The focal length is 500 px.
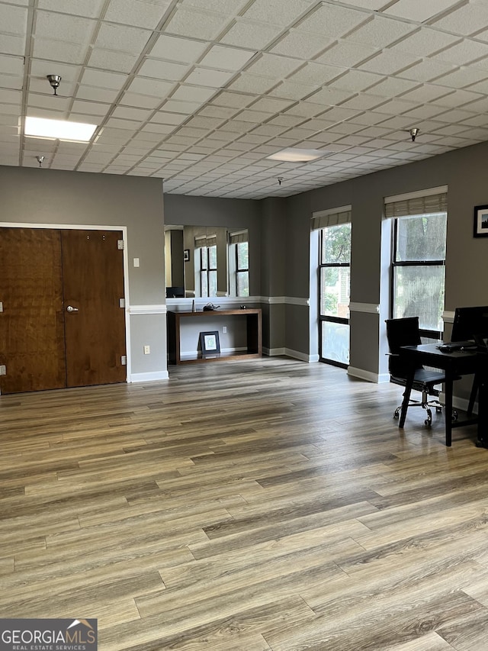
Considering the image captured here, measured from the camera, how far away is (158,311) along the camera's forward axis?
6676 mm

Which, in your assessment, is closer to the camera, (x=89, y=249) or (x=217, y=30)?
(x=217, y=30)

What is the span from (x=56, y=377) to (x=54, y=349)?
0.34 meters

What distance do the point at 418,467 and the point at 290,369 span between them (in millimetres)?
3814

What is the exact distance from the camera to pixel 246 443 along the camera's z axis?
4.09m

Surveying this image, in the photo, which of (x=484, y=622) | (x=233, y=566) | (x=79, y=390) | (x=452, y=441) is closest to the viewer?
(x=484, y=622)

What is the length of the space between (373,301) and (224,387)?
2169mm

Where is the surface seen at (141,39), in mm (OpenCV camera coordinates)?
(-554, -1546, 2711)

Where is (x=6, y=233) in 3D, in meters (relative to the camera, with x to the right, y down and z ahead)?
(-2.73, -1.05, 5.77)

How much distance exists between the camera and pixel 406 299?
609 cm

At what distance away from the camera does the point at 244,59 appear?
9.70 feet

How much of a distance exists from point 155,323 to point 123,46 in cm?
420

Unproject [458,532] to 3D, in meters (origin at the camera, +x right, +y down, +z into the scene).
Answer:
(1.14, 1.10, 2.67)

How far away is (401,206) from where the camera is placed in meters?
5.86

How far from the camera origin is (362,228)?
6.48 metres

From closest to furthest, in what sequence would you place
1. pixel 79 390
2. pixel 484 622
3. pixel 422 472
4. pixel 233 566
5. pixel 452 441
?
pixel 484 622 < pixel 233 566 < pixel 422 472 < pixel 452 441 < pixel 79 390

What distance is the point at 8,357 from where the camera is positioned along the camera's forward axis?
585 centimetres

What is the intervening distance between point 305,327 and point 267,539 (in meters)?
5.50

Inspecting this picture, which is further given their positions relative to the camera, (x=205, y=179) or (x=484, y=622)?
(x=205, y=179)

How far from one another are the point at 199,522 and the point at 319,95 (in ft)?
9.63

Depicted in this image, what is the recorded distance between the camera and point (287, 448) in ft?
13.0

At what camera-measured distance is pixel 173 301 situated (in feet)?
26.3

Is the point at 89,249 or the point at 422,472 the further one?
the point at 89,249
